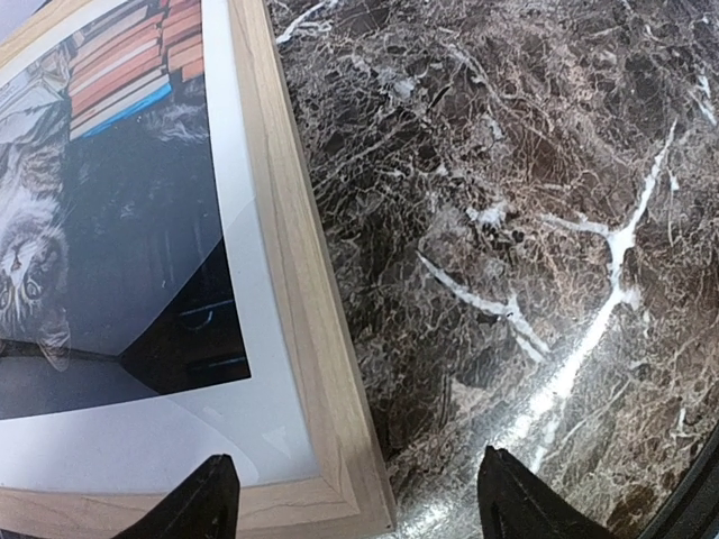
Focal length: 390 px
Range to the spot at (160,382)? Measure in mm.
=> 157 millimetres
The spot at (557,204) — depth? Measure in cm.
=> 16.0 centimetres
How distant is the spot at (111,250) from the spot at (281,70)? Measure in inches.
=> 5.3 inches
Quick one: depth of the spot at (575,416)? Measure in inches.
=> 5.5 inches
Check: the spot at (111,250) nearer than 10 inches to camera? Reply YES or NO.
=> YES
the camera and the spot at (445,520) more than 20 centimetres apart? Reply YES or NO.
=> NO
